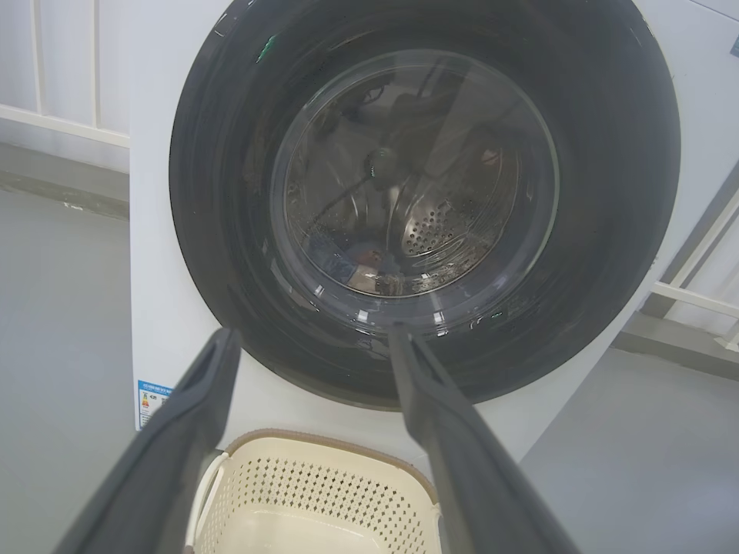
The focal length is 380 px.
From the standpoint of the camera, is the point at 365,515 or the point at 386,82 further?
the point at 365,515

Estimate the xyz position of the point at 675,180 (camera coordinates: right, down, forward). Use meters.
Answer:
(0.271, -0.086, 0.352)

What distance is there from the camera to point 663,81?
0.32 metres

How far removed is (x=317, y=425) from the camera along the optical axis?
21.17 inches

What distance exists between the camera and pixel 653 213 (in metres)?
0.36

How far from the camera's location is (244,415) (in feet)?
1.73

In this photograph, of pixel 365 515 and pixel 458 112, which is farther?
pixel 365 515

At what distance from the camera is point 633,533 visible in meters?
0.70

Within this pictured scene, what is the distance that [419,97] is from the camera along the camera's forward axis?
367 mm

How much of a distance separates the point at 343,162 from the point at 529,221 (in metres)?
0.21

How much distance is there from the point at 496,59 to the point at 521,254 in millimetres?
202

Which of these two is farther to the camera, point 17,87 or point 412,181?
point 17,87

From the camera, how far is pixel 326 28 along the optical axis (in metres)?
0.30

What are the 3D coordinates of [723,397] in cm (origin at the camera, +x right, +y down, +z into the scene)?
(112.3, 38.2, 127.1)

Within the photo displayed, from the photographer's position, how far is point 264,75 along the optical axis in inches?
12.25

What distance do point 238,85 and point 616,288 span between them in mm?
408

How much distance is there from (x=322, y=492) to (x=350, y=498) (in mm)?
41
